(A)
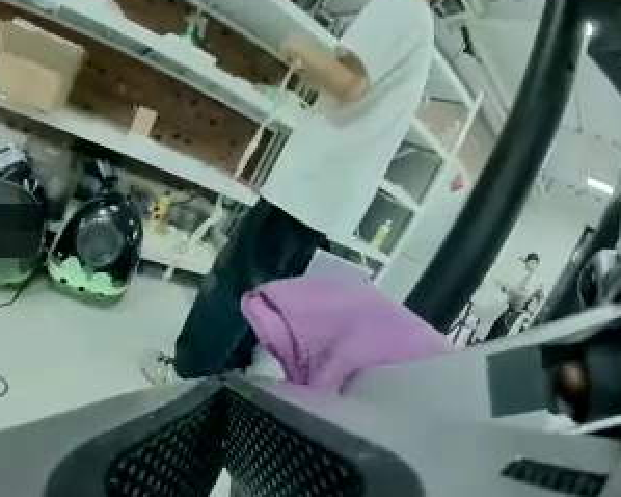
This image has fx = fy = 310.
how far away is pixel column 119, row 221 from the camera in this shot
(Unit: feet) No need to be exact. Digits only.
3

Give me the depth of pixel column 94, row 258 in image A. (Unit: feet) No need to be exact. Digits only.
3

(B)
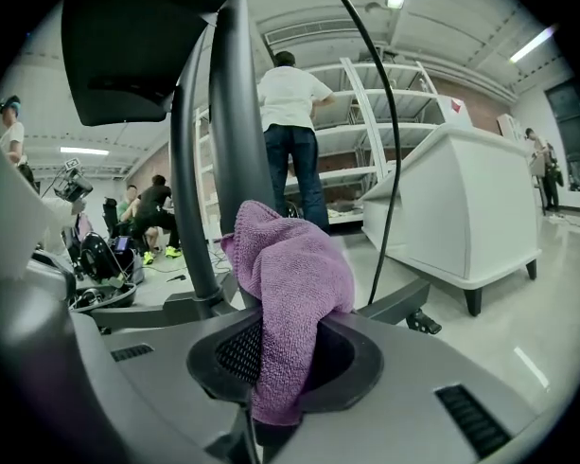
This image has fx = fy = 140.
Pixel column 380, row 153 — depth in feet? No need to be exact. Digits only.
4

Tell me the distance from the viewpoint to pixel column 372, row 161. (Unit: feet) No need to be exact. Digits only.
4

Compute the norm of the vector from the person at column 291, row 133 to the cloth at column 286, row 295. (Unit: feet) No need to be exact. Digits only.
3

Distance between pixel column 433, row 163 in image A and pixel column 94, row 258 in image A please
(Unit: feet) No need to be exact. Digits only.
8

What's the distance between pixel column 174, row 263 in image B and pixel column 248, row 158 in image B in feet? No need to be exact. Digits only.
5

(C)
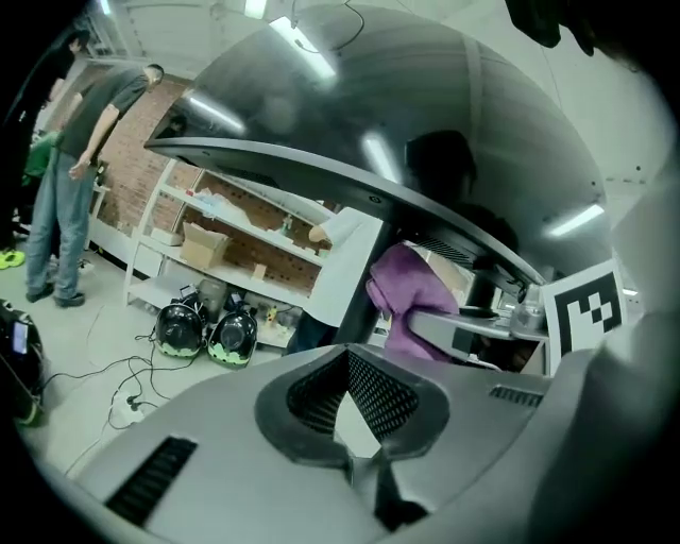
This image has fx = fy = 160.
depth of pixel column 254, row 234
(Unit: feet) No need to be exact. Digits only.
4

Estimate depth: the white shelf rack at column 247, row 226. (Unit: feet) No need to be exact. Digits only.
4

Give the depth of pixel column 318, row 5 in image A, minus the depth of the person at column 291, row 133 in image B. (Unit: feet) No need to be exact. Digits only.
2

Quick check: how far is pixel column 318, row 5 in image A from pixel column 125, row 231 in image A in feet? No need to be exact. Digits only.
5

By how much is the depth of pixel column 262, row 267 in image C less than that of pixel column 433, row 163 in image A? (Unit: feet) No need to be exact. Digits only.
3

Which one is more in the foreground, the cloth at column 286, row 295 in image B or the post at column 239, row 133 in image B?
cloth

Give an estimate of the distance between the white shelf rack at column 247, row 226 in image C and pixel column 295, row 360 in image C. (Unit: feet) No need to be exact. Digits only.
4

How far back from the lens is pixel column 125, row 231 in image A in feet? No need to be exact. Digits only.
3

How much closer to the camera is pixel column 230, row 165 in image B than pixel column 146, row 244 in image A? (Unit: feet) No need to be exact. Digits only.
4

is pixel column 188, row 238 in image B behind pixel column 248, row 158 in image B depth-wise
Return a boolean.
True

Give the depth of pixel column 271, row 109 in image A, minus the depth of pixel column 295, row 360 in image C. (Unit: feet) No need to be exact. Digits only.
4

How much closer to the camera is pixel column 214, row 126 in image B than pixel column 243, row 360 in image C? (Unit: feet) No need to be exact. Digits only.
3

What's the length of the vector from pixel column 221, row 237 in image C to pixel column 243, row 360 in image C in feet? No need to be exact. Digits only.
3

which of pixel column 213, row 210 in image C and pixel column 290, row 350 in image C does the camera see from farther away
pixel column 213, row 210 in image C

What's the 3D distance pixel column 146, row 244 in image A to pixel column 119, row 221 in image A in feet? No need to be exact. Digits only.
1

